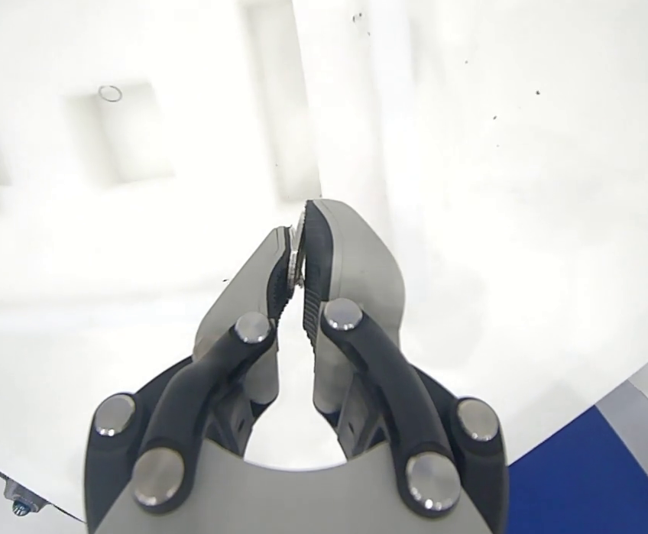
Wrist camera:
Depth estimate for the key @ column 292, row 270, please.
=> 0.117 meters
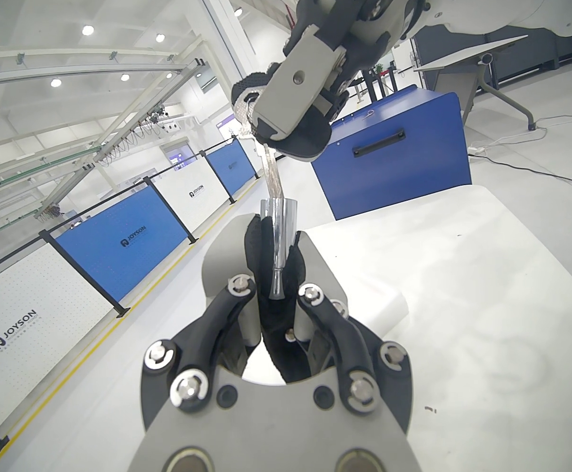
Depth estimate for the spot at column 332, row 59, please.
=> 0.102 meters
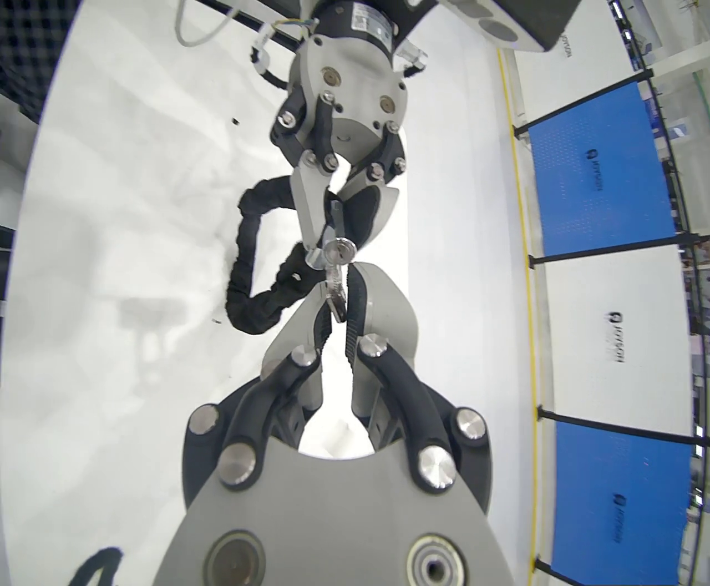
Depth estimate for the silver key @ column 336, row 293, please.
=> 0.117 meters
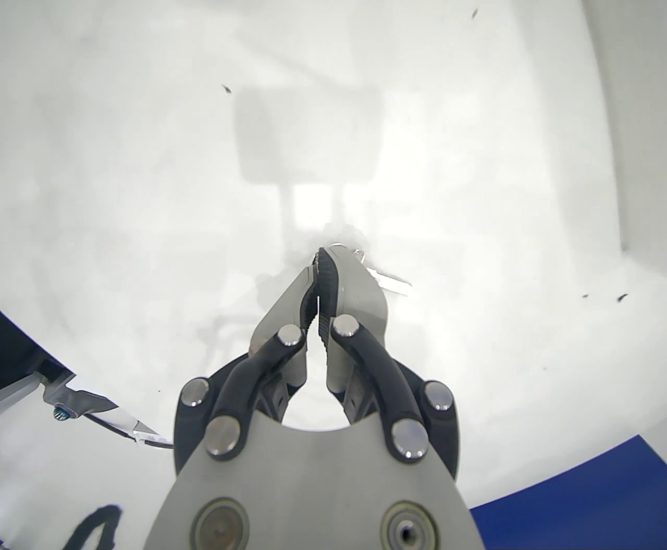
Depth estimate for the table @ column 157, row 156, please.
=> 0.124 meters
